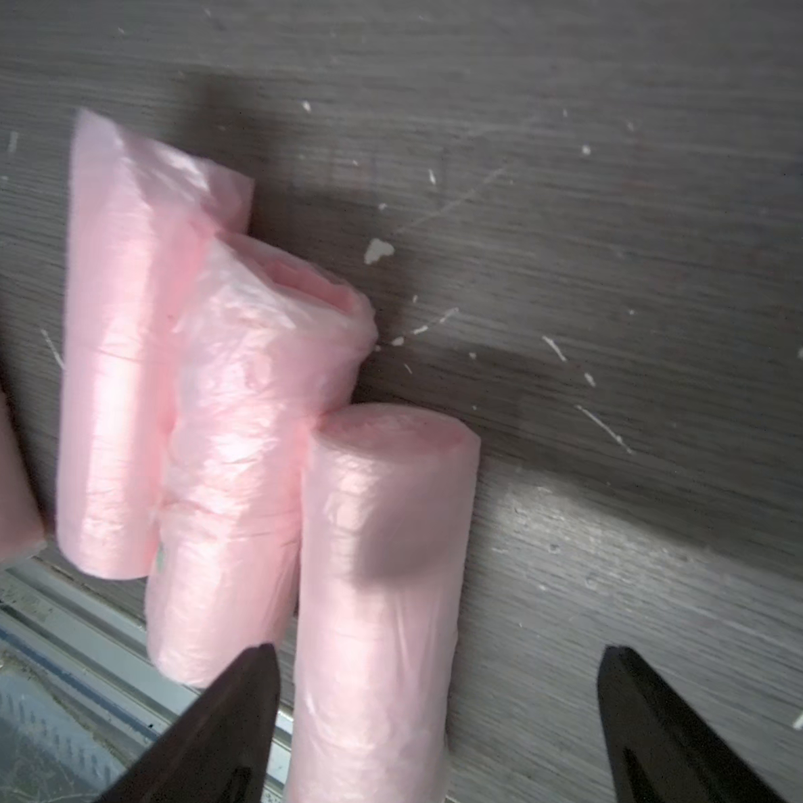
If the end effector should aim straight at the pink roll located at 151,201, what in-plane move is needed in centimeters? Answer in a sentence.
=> Aiming the tool tip at the pink roll located at 151,201 without moving forward requires 8.1 centimeters left and 8.0 centimeters up.
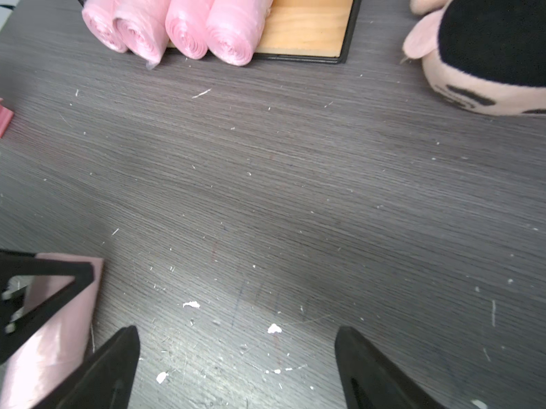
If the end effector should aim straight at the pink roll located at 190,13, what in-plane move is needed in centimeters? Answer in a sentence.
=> Aiming the tool tip at the pink roll located at 190,13 without moving forward requires 5.1 centimeters left and 14.5 centimeters up.
